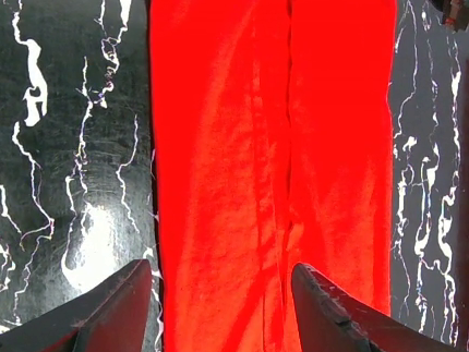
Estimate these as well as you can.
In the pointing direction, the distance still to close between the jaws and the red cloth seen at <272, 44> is 24.0 centimeters.
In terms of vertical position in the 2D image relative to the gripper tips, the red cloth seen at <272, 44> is further up.
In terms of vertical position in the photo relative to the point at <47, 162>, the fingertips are further down.
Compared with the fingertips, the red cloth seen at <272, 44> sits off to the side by 3.7 centimeters right.
